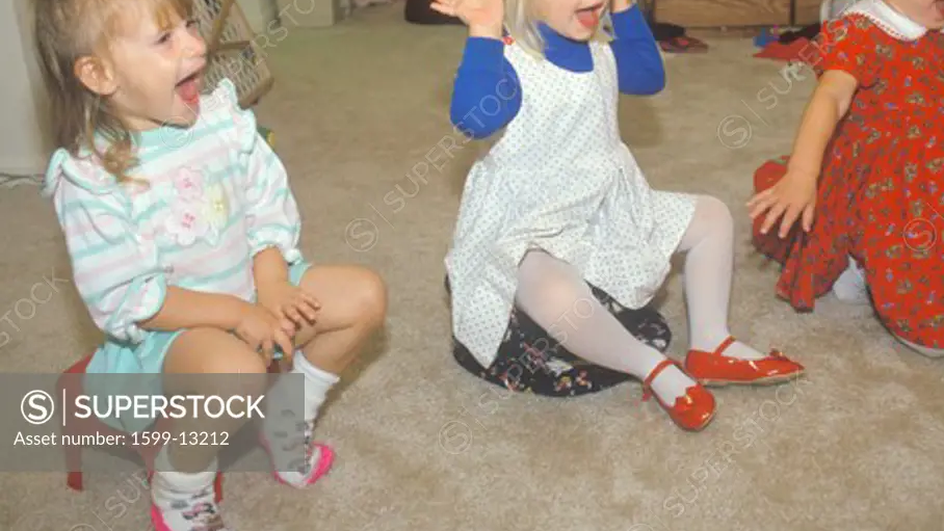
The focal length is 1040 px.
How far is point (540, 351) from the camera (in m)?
1.37
